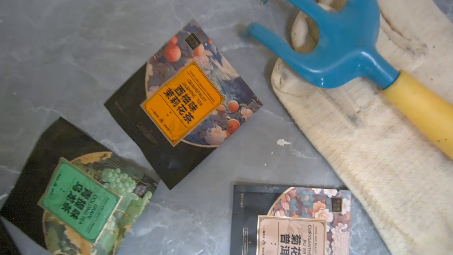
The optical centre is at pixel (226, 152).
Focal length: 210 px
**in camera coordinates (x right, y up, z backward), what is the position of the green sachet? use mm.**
(-112, -32, -150)

